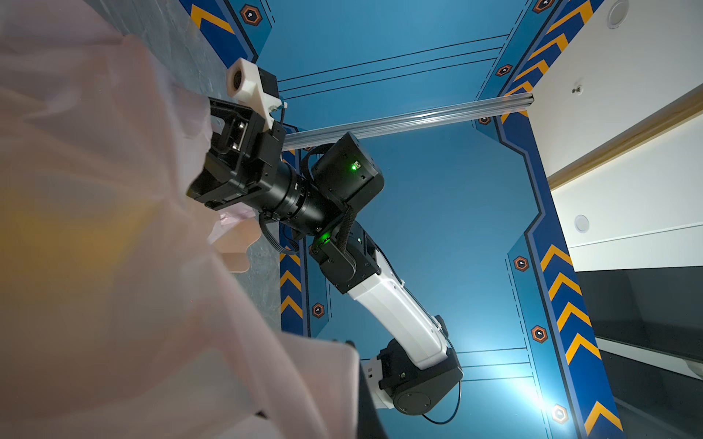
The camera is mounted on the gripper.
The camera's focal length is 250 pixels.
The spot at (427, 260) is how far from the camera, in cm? 83.4 cm
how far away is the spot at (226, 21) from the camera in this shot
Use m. 0.550 m
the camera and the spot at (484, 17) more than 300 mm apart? Yes
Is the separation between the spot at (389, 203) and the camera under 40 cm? No
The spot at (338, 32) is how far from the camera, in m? 0.601 m
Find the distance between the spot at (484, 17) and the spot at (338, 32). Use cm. 35.9 cm
